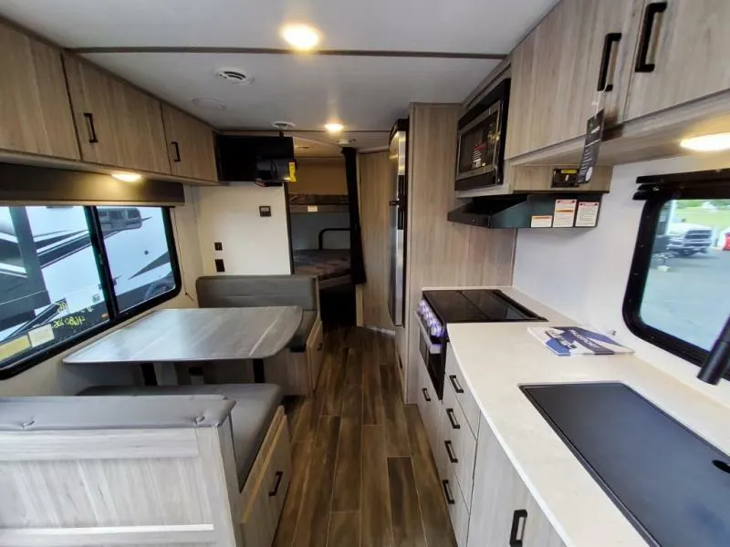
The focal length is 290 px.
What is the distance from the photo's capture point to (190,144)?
86.0 inches

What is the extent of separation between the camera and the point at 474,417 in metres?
1.14

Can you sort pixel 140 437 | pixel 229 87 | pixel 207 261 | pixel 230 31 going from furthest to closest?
1. pixel 207 261
2. pixel 229 87
3. pixel 230 31
4. pixel 140 437

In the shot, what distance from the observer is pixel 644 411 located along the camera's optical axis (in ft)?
3.05

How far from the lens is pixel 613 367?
3.75 ft

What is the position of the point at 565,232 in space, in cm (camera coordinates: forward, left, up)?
(164, -115, 24)

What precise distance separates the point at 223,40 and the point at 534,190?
150cm

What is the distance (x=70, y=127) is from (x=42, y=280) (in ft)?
2.84

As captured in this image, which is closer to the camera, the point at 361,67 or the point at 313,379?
the point at 361,67

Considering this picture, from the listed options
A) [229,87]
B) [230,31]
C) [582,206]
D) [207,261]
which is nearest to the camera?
[230,31]

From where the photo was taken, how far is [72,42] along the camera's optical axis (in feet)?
3.80

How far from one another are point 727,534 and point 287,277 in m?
2.90

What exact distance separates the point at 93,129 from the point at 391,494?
246 cm

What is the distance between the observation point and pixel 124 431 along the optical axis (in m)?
0.85

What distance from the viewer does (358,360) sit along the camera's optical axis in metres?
3.18

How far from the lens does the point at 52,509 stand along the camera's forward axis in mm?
945

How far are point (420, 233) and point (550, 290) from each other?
0.92 m

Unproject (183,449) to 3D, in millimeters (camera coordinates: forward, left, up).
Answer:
(881, 559, -545)

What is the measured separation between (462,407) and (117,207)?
256 cm

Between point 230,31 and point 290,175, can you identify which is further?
point 290,175

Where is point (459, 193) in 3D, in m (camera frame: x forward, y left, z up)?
(2.02, -0.67, 0.56)

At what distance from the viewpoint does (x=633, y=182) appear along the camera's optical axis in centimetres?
122
